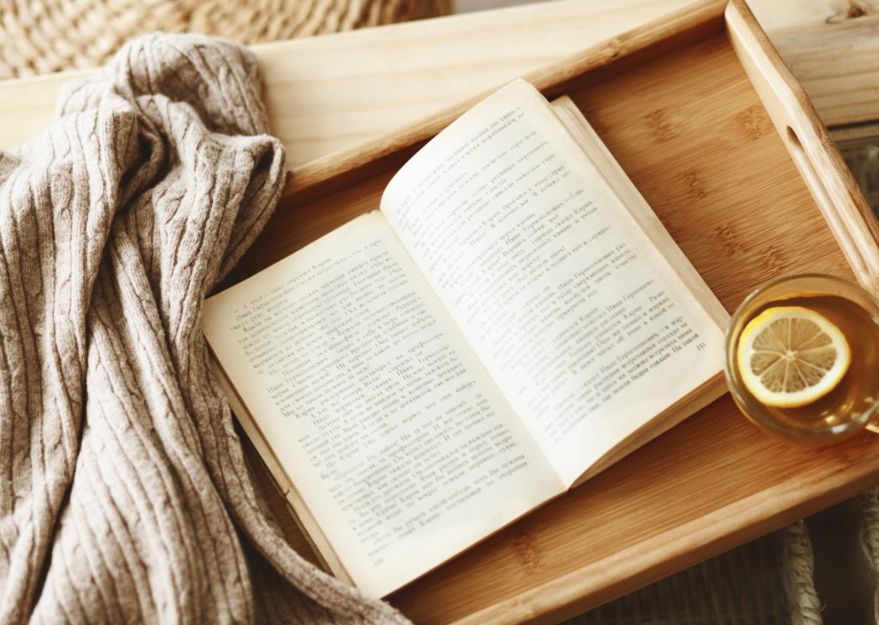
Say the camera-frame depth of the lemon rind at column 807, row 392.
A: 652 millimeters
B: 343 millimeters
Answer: A: 652 millimeters
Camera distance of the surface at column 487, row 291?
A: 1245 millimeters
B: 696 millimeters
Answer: B: 696 millimeters
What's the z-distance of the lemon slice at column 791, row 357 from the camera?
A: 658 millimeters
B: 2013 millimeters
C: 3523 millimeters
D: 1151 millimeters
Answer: A: 658 millimeters
